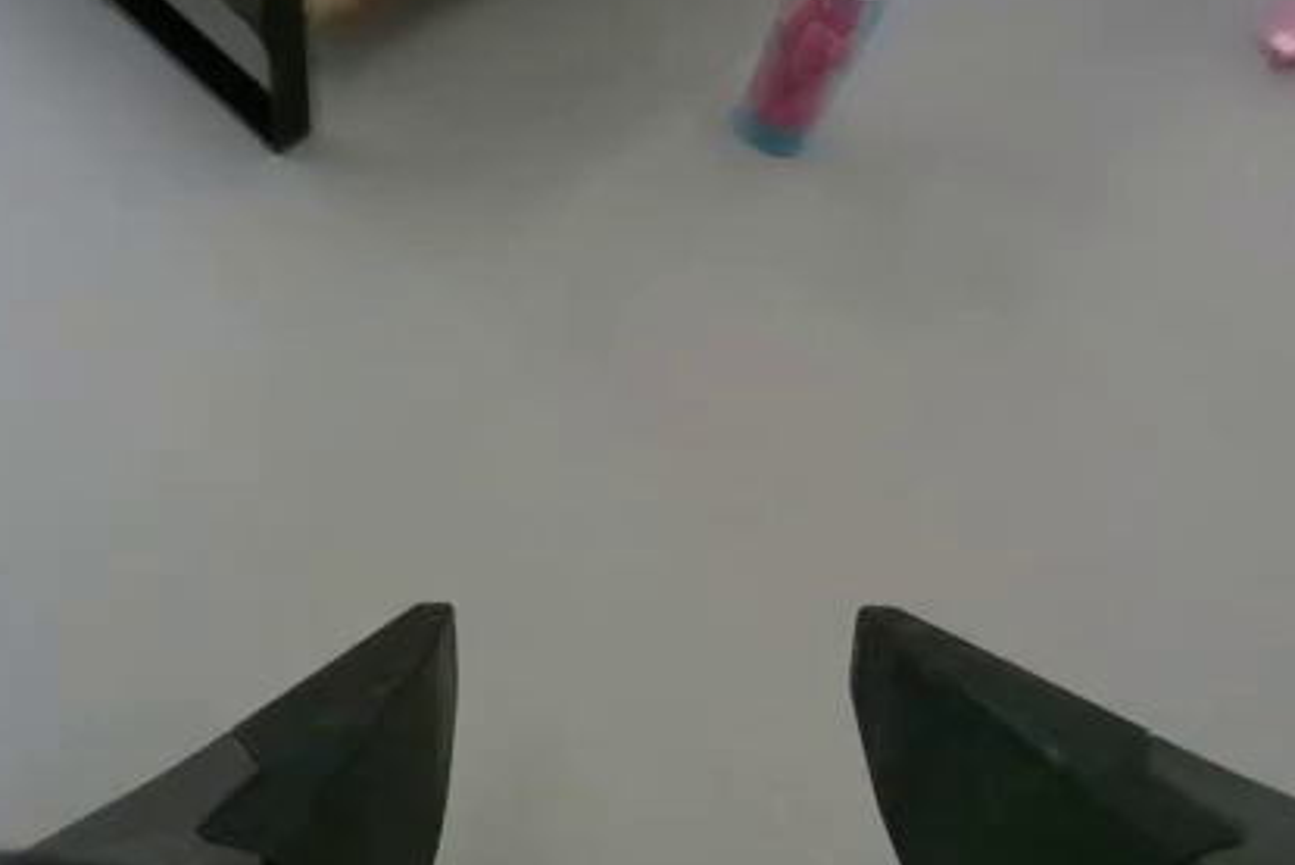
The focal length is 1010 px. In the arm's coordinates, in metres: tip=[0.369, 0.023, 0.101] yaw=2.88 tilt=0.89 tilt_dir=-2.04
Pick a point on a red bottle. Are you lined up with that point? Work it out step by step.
Red bottle: pixel (828, 26)
Where the gripper would land if it went straight down: (501, 810)
Gap right in the picture ≈ 0.063 m
Gap up in the picture ≈ 0.171 m
Picture right, in the arm's axes = (cos(yaw), sin(yaw)) = (cos(2.88), sin(2.88)) = (-0.966, 0.259)
Picture up, in the arm's axes = (-sin(yaw), cos(yaw)) = (-0.259, -0.966)
Move = gap right × picture right + gap up × picture up = 0.063 × (-0.966, 0.259) + 0.171 × (-0.259, -0.966) = (-0.105, -0.149) m
New position = tip + move = (0.369, 0.023) + (-0.105, -0.149) = (0.264, -0.126) m
Length of the move = √((-0.105)² + (-0.149)²) = 0.182 m
Lined up (within 0.02 m)? 0.182 ≥ 0.02, so no
